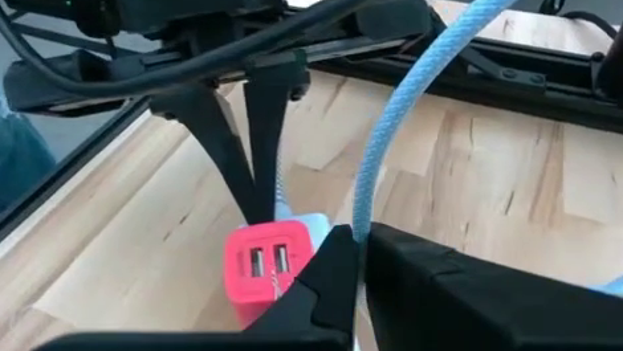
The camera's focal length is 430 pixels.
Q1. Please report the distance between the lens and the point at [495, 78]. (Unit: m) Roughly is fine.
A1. Estimated at 0.33 m.

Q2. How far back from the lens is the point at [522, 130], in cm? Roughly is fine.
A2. 33 cm from the camera.

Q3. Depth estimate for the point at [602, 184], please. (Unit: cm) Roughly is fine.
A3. 29 cm or so.

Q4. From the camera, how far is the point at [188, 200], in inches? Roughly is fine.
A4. The camera is 11 in from the point at [188, 200].

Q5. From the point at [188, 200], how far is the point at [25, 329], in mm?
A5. ~111 mm

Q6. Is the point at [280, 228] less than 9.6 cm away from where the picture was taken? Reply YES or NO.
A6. NO.

